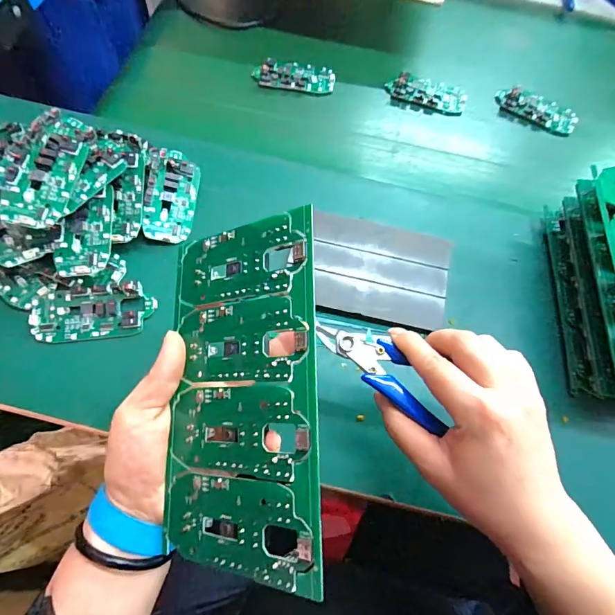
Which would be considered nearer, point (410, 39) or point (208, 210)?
point (208, 210)

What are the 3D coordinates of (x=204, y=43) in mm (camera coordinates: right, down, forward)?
(-134, -343, 507)

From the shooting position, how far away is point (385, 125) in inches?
17.92

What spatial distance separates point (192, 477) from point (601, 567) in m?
0.24

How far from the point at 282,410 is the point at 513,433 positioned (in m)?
0.12

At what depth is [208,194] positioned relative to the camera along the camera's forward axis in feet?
1.29

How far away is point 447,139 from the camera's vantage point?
1.498 ft

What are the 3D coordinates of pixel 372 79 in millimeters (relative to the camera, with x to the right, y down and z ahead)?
(81, -285, 487)

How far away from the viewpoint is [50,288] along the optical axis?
34.1 centimetres

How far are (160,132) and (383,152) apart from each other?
241 mm

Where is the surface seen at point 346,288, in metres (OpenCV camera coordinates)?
(0.036, -0.017, 0.356)

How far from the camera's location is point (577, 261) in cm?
35.4

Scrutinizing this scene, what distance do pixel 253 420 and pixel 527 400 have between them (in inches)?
6.23

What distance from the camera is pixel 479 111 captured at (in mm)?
482

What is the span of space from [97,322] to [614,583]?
40.0cm

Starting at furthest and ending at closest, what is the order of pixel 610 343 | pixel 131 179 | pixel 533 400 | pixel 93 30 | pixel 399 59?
pixel 93 30
pixel 399 59
pixel 131 179
pixel 610 343
pixel 533 400

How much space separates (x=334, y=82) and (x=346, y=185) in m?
0.15

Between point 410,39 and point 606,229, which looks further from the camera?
point 410,39

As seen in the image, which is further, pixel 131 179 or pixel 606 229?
pixel 131 179

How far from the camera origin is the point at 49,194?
31.5cm

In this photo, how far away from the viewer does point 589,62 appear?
60.9 centimetres

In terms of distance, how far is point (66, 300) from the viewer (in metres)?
0.34

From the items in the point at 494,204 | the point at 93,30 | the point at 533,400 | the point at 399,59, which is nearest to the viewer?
the point at 533,400
